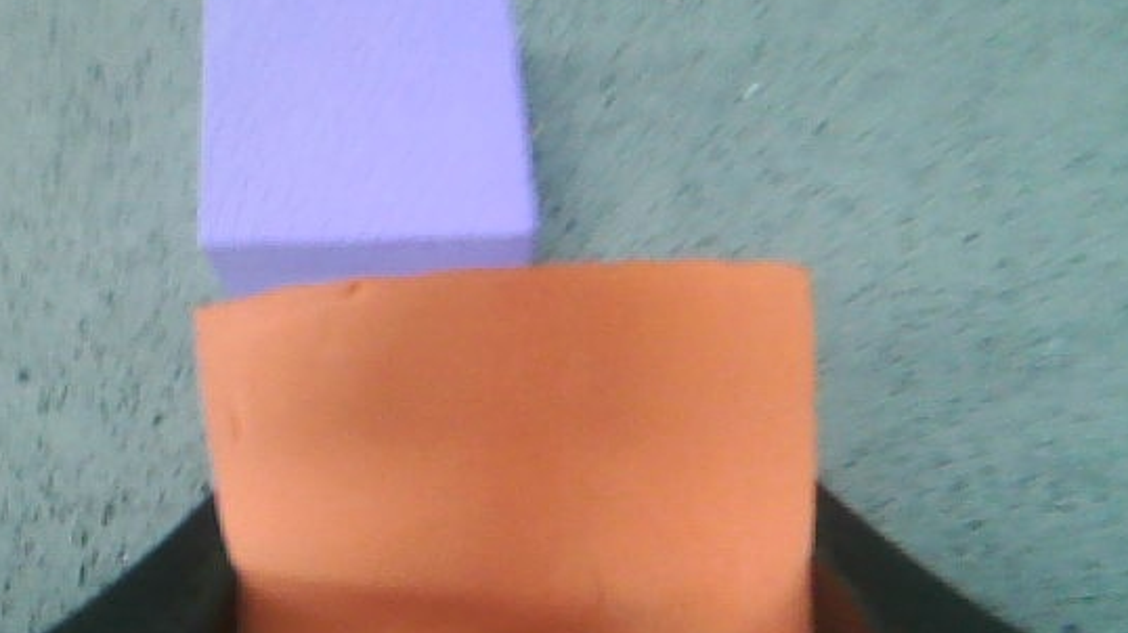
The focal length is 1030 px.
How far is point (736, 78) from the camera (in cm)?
27.3
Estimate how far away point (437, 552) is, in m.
0.09
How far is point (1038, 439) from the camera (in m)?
0.24
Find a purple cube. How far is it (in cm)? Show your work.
Pixel: (363, 151)
Endpoints: (202, 133), (525, 129)
Size in the image = sqrt((525 - 202)^2 + (133 - 129)^2) = 323 px
Real size ≈ 6.0 cm
Depth = focal length * real size / size in the image = 1030 * 6.0 / 323 = 19.1 cm
